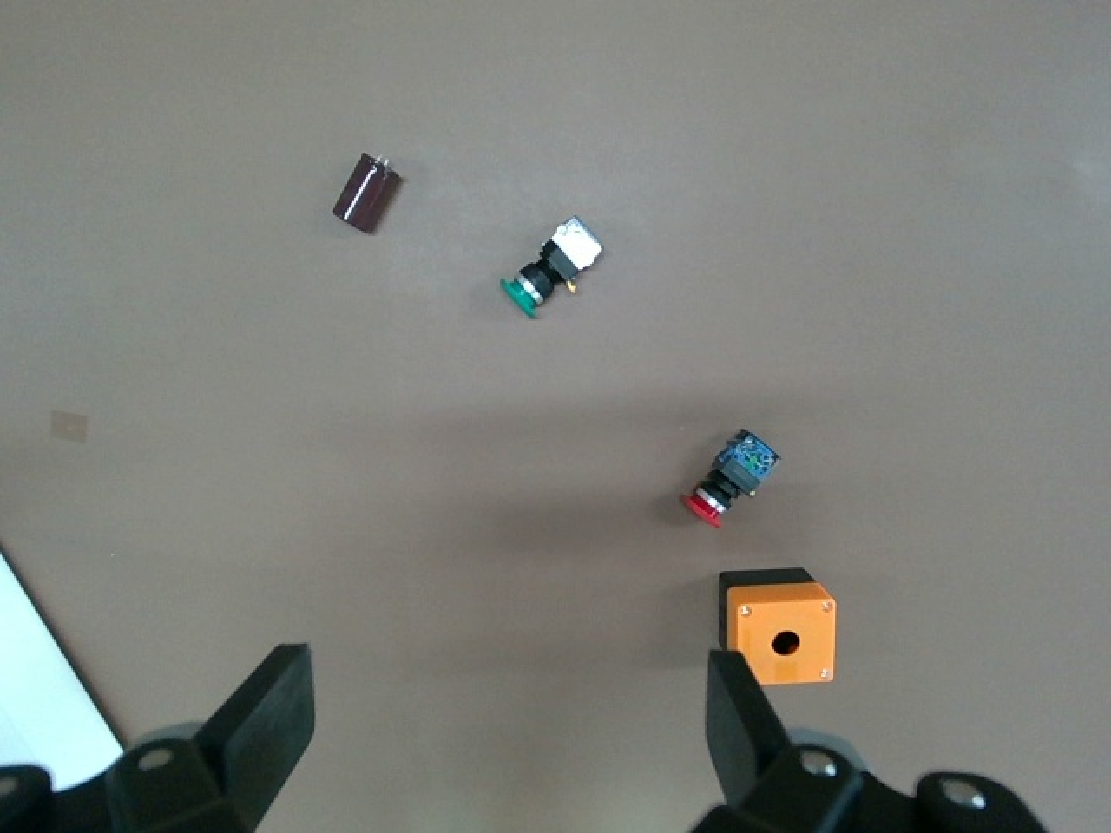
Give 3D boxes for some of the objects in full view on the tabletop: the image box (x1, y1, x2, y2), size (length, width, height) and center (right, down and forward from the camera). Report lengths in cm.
1. dark brown cylindrical capacitor: [333, 154, 401, 234], [5.4, 3.0, 2.5], [-14.1, -16.9, 51.0] cm

